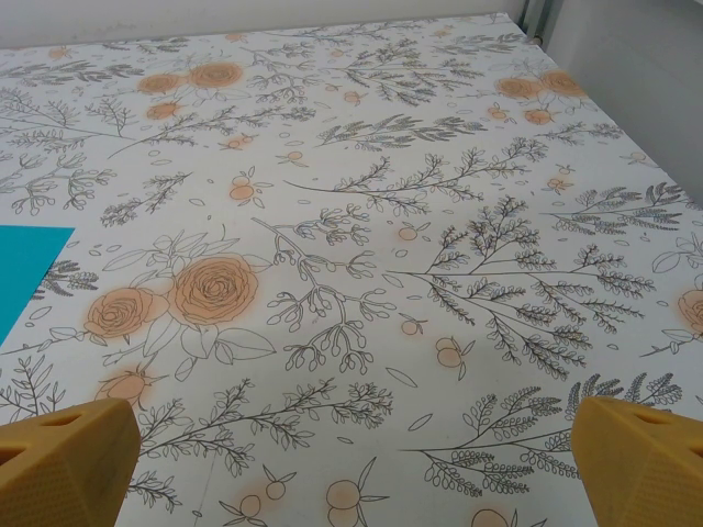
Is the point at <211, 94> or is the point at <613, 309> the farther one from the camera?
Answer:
the point at <211, 94>
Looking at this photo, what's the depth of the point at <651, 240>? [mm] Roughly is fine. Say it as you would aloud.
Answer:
two hundred seventeen millimetres
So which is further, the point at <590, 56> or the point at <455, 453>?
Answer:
the point at <590, 56>
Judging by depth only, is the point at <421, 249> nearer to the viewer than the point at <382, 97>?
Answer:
yes
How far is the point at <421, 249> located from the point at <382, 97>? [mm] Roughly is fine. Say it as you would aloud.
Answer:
one hundred forty-four millimetres
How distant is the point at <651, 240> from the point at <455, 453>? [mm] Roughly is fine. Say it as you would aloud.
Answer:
one hundred fifty-four millimetres
